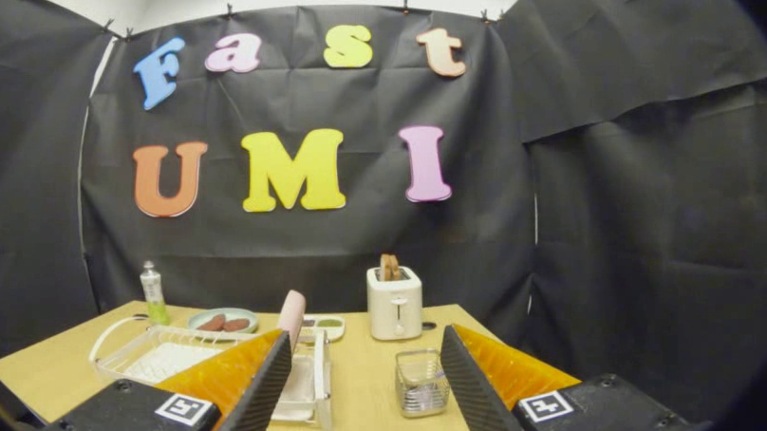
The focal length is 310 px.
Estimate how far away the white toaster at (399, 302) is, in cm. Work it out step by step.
True size: about 12.4 cm
Edges: (367, 303), (421, 302)
Apparent size = sqrt((421 - 367)^2 + (303 - 302)^2) = 54 px
Distance = focal length * true size / apparent size = 310 * 12.4 / 54 = 71.2 cm
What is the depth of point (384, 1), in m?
1.048
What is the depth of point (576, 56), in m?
0.684
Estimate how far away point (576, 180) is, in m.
0.808
